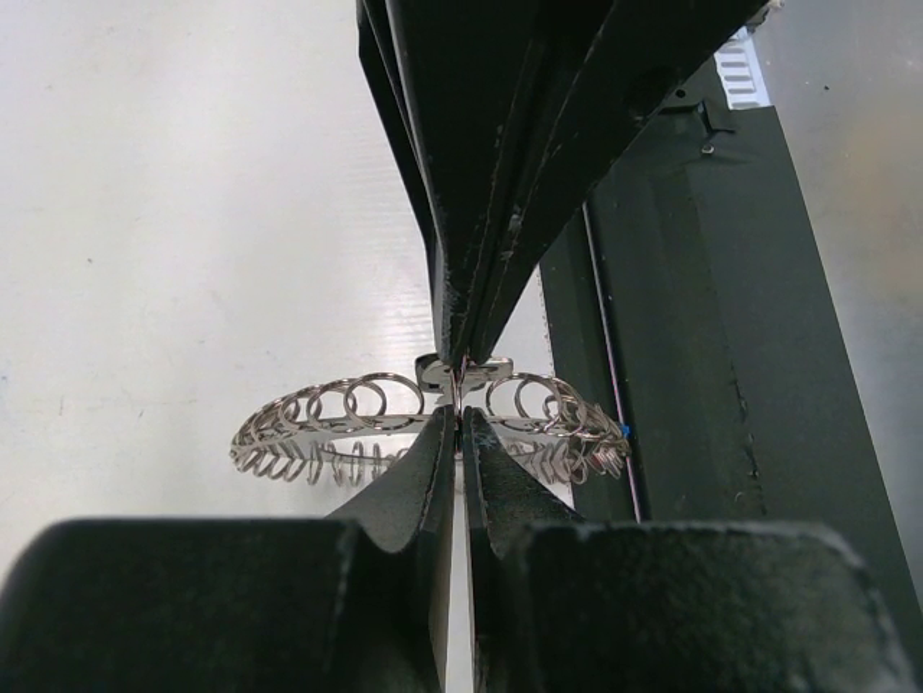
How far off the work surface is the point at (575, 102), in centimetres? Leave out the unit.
22.9
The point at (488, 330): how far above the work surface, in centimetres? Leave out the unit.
17.2
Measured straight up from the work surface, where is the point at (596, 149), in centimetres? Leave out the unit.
22.1
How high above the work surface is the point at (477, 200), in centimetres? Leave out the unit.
21.1
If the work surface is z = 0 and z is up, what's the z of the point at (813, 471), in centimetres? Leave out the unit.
0.0
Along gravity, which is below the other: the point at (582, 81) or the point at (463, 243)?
point at (463, 243)
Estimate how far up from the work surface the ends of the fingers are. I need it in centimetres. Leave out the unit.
15.1
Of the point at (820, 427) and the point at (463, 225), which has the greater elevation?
point at (463, 225)
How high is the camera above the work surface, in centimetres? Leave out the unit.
29.9
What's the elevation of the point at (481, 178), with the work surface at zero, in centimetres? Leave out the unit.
21.6
